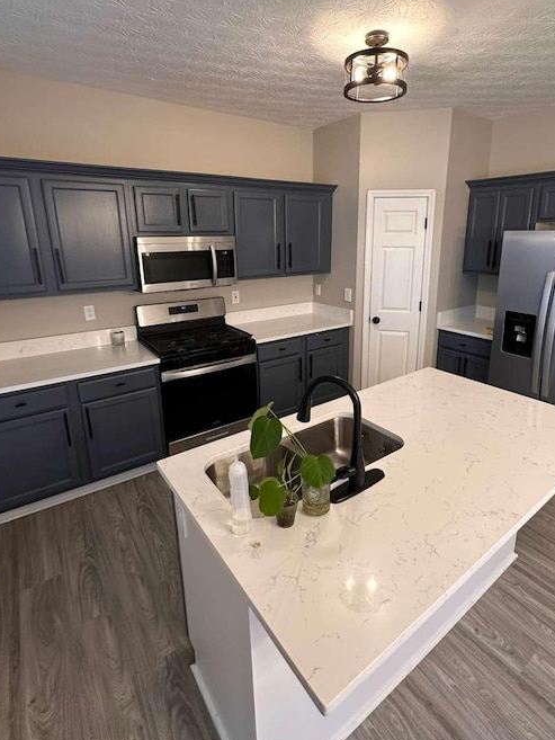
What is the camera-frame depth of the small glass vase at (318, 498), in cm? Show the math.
Edge pixels: (316, 486), (316, 516)
True span across the view ≈ 8.9 cm
Span in the image = 516 - 486 = 30 px
Focal length ≈ 380 px
Depth = focal length · true span / span in the image = 380 · 8.9 / 30 = 112.7 cm
